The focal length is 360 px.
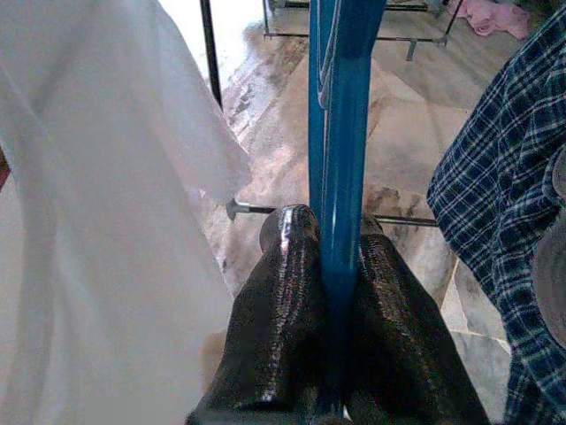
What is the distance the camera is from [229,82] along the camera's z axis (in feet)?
3.77

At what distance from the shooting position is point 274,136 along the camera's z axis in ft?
3.47

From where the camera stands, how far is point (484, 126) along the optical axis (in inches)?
14.58

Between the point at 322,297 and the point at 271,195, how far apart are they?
35.85 inches

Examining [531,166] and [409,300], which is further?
[531,166]

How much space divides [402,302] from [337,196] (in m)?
0.02

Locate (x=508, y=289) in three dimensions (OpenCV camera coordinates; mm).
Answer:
(183, 64, 288)

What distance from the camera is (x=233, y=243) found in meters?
0.91

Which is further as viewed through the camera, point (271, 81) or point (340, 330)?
point (271, 81)

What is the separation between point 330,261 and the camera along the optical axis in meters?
0.07

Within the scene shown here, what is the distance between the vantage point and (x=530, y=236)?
271 mm

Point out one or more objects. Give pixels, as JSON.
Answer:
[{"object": "blue hanger", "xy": [335, 134]}]

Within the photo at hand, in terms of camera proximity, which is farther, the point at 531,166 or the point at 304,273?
the point at 531,166

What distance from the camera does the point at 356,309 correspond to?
6.3 centimetres

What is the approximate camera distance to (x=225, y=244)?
90.9 cm

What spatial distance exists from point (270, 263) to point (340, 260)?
0.01 meters

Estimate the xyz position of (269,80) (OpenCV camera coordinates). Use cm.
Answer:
(-3.6, -40.8, 115.0)
